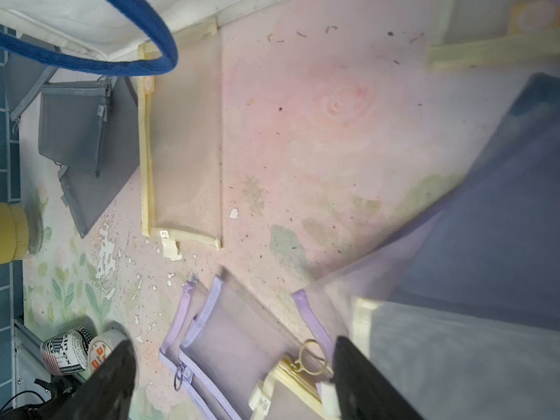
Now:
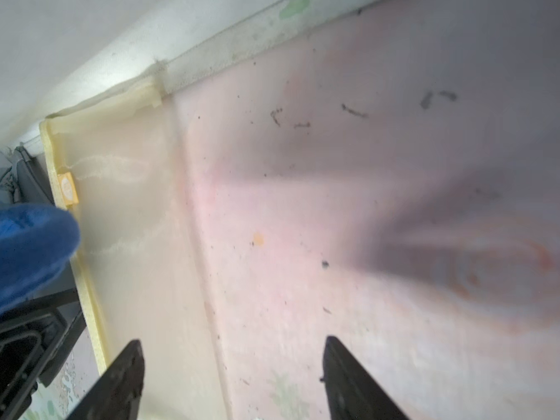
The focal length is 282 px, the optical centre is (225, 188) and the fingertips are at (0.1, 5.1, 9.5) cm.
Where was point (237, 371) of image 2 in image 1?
[228, 181]
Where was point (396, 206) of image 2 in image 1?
[311, 76]
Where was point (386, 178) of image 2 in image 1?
[309, 64]
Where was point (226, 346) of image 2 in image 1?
[224, 168]
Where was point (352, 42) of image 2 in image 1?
[304, 4]
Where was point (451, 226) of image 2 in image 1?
[330, 82]
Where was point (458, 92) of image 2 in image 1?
[338, 26]
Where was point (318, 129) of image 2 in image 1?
[286, 43]
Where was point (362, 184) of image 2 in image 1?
[300, 68]
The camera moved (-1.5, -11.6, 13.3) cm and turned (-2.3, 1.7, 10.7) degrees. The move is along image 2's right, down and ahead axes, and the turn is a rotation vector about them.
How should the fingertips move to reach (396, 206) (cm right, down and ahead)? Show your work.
Match in image 1: (311, 76)
Lens distortion: small, but non-square pixels can throw off triangulation
Depth by eye ≈ 10.3 cm
Right of the camera = (x - centre x) · depth / focal length = (396 - 225) · 10.3 / 282 = 6.2 cm
Down from the camera = (y - centre y) · depth / focal length = (206 - 188) · 10.3 / 282 = 0.7 cm
Offset = (right, down, depth) - fingertips = (6.2, 0.7, 10.3) - (0.1, 5.1, 9.5) = (6.1, -4.4, 0.8) cm
Would the fingertips close on that exact spot? no
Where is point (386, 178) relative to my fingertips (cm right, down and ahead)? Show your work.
Match in image 1: (309, 64)
Lens distortion: small, but non-square pixels can throw off triangulation
Depth by eye ≈ 10.3 cm
Right of the camera = (x - centre x) · depth / focal length = (386 - 225) · 10.3 / 282 = 5.9 cm
Down from the camera = (y - centre y) · depth / focal length = (178 - 188) · 10.3 / 282 = -0.4 cm
Offset = (right, down, depth) - fingertips = (5.9, -0.4, 10.3) - (0.1, 5.1, 9.5) = (5.8, -5.5, 0.8) cm
Would the fingertips close on that exact spot? no
